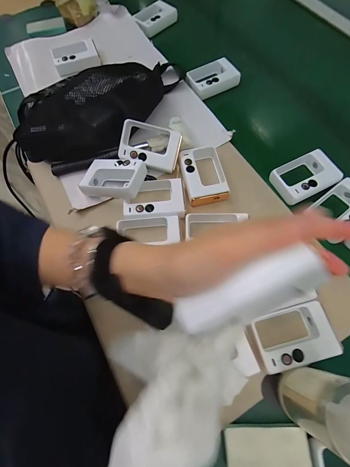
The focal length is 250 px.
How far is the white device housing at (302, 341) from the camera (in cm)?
30.8
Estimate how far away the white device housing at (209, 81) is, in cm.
51.3
